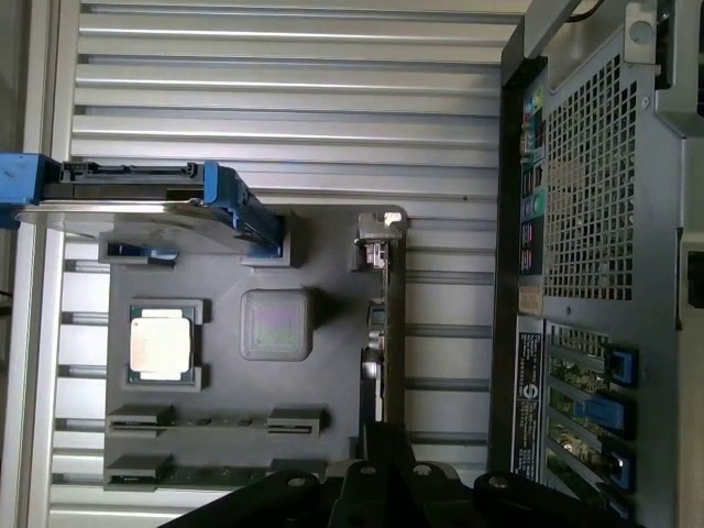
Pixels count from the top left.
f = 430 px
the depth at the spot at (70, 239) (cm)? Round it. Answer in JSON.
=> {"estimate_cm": 33}
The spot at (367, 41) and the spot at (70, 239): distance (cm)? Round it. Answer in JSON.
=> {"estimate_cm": 27}
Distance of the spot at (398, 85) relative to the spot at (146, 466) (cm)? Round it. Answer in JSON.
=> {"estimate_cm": 33}
